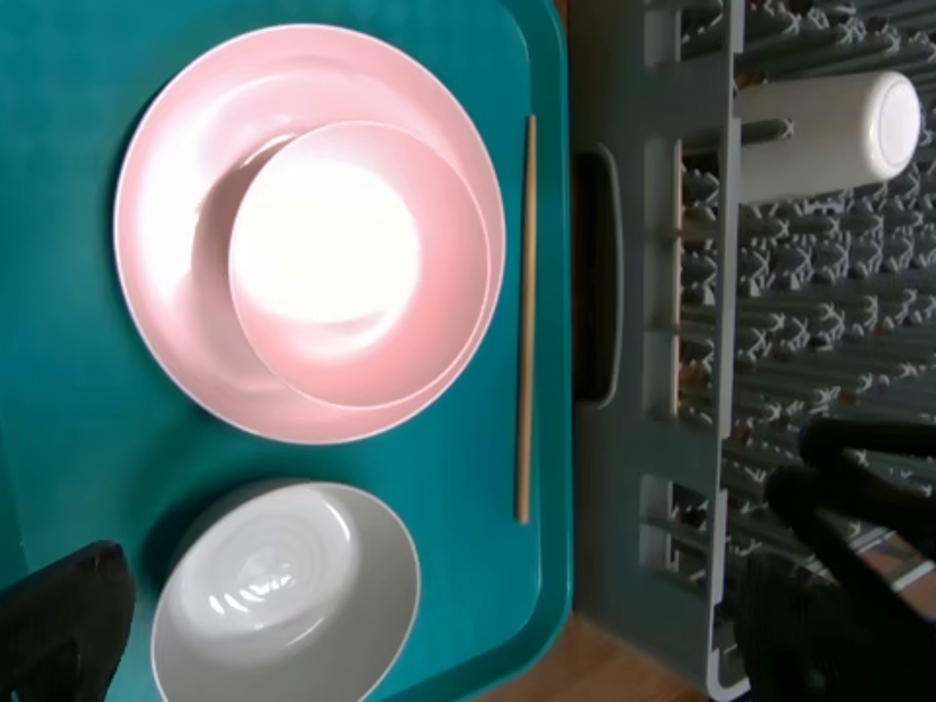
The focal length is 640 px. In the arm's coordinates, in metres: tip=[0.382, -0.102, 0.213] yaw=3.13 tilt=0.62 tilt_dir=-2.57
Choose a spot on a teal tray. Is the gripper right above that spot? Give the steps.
Teal tray: pixel (20, 80)
Going straight down, the gripper lands at: (190, 377)
Error right in the picture ≈ -0.053 m
Error up in the picture ≈ 0.115 m
Picture right, in the arm's axes = (cos(yaw), sin(yaw)) = (cos(3.13), sin(3.13)) = (-1.000, 0.012)
Picture up, in the arm's axes = (-sin(yaw), cos(yaw)) = (-0.012, -1.000)
Move = error right × picture right + error up × picture up = -0.053 × (-1.000, 0.012) + 0.115 × (-0.012, -1.000) = (0.052, -0.116) m
Goal = tip + move = (0.382, -0.102) + (0.052, -0.116) = (0.434, -0.218) m
Length of the move = √(0.052² + (-0.116)²) = 0.127 m
Lined up (within 0.02 m)? 0.127 ≥ 0.02, so no
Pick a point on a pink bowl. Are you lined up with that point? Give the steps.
Pink bowl: pixel (359, 256)
Going straight down, the gripper lands at: (190, 377)
Error right in the picture ≈ 0.082 m
Error up in the picture ≈ 0.052 m
Picture right, in the arm's axes = (cos(yaw), sin(yaw)) = (cos(3.13), sin(3.13)) = (-1.000, 0.012)
Picture up, in the arm's axes = (-sin(yaw), cos(yaw)) = (-0.012, -1.000)
Move = error right × picture right + error up × picture up = 0.082 × (-1.000, 0.012) + 0.052 × (-0.012, -1.000) = (-0.083, -0.051) m
Goal = tip + move = (0.382, -0.102) + (-0.083, -0.051) = (0.299, -0.153) m
Length of the move = √((-0.083)² + (-0.051)²) = 0.097 m
Lined up (within 0.02 m)? 0.097 ≥ 0.02, so no
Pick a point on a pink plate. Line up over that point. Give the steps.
Pink plate: pixel (293, 78)
Going straight down, the gripper lands at: (190, 377)
Error right in the picture ≈ 0.050 m
Error up in the picture ≈ 0.129 m
Picture right, in the arm's axes = (cos(yaw), sin(yaw)) = (cos(3.13), sin(3.13)) = (-1.000, 0.012)
Picture up, in the arm's axes = (-sin(yaw), cos(yaw)) = (-0.012, -1.000)
Move = error right × picture right + error up × picture up = 0.050 × (-1.000, 0.012) + 0.129 × (-0.012, -1.000) = (-0.052, -0.128) m
Goal = tip + move = (0.382, -0.102) + (-0.052, -0.128) = (0.330, -0.230) m
Length of the move = √((-0.052)² + (-0.128)²) = 0.138 m
Lined up before the move (within 0.02 m)? 0.138 ≥ 0.02, so no
